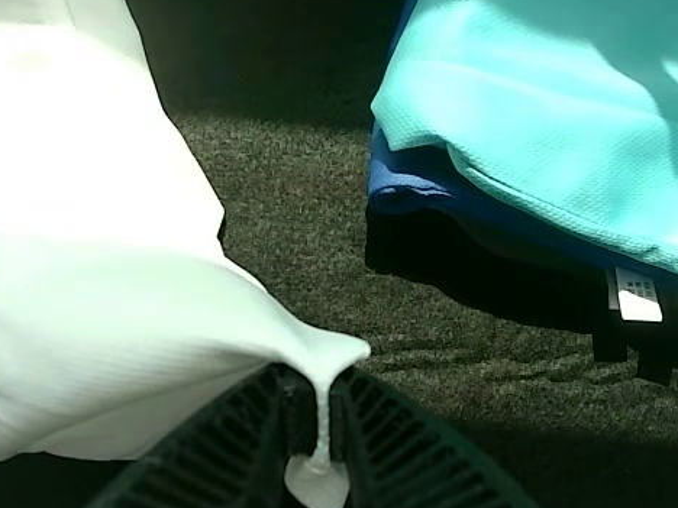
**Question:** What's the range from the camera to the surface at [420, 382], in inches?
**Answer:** 9.4in

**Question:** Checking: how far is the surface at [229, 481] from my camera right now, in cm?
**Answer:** 9.5cm

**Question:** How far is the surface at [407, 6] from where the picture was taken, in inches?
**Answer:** 9.2in

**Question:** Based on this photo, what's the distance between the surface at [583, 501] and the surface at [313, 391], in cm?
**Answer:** 15.5cm

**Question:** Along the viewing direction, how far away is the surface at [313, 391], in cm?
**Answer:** 12.4cm

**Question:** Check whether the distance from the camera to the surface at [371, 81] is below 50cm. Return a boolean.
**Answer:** true

